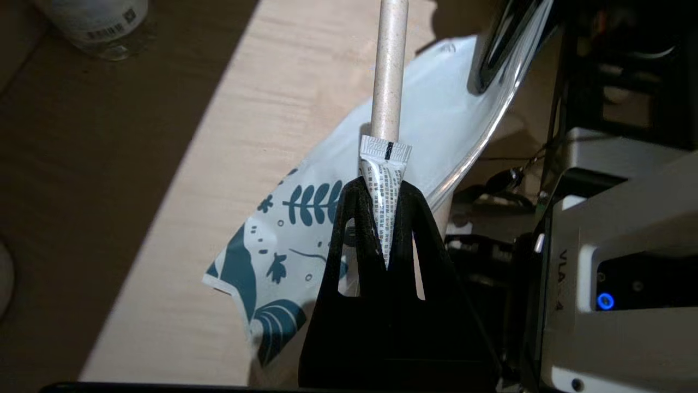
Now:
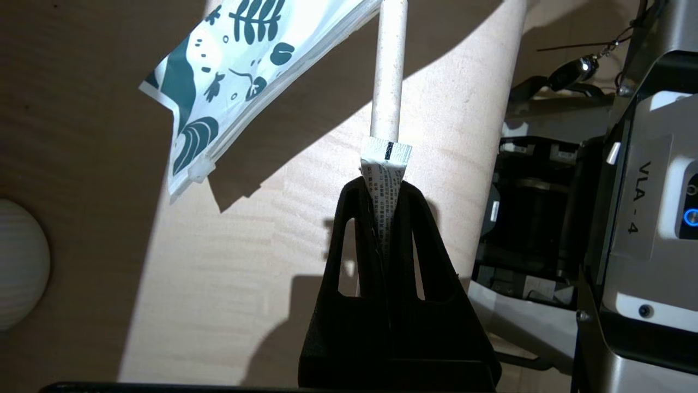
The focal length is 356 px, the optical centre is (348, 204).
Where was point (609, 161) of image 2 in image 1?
[537, 250]
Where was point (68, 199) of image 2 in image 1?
[48, 236]
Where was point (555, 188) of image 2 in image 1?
[497, 284]
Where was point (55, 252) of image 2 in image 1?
[17, 288]
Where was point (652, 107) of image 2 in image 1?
[563, 207]
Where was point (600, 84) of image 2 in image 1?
[529, 197]
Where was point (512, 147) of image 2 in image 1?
[459, 245]
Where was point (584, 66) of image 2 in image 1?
[513, 175]
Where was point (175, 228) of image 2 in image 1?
[153, 271]
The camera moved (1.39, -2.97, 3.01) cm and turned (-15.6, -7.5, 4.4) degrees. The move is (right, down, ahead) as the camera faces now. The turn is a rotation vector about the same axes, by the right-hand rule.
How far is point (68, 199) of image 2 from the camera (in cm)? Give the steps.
In image 1: (48, 236)
Lens distortion: small
Without the rotation = (48, 236) rotated by (15.6, 7.5, -4.4) degrees = (119, 159)
Disparity in x = 119 - 68 = 51 px
Pixels from centre = 119 - 348 = -229 px
Depth = (focal length * move right - pixels from centre * move ahead) / disparity = (356 * 1.39 - (-229) * 3.01) / 51 = (494.84 - (-689.29)) / 51 = 1184.13 / 51 = 23.2 cm
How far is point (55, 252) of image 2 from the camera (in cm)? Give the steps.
In image 1: (17, 288)
Lens distortion: small
Without the rotation = (17, 288) rotated by (15.6, 7.5, -4.4) degrees = (106, 206)
Disparity in x = 106 - 55 = 51 px
Pixels from centre = 106 - 348 = -242 px
Depth = (focal length * move right - pixels from centre * move ahead) / disparity = (356 * 1.39 - (-242) * 3.01) / 51 = (494.84 - (-728.42)) / 51 = 1223.26 / 51 = 24.0 cm
